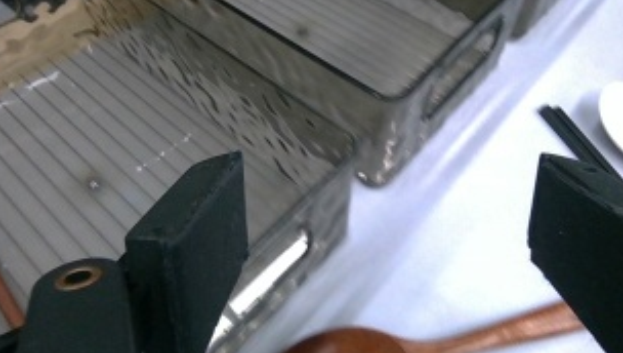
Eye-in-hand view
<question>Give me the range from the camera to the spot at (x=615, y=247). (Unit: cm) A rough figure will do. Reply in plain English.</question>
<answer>The z-distance from the camera to the spot at (x=615, y=247) is 7 centimeters.</answer>
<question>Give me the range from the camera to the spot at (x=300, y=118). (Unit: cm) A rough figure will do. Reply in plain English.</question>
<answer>The z-distance from the camera to the spot at (x=300, y=118) is 20 centimeters.</answer>
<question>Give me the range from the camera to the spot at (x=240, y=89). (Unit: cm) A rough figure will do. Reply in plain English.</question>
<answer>The z-distance from the camera to the spot at (x=240, y=89) is 23 centimeters.</answer>
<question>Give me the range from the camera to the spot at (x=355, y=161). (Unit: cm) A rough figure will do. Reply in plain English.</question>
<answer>The z-distance from the camera to the spot at (x=355, y=161) is 18 centimeters.</answer>
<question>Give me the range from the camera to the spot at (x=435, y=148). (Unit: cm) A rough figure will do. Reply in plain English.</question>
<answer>The z-distance from the camera to the spot at (x=435, y=148) is 27 centimeters.</answer>
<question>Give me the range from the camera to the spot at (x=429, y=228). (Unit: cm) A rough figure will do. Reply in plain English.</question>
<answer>The z-distance from the camera to the spot at (x=429, y=228) is 24 centimeters.</answer>
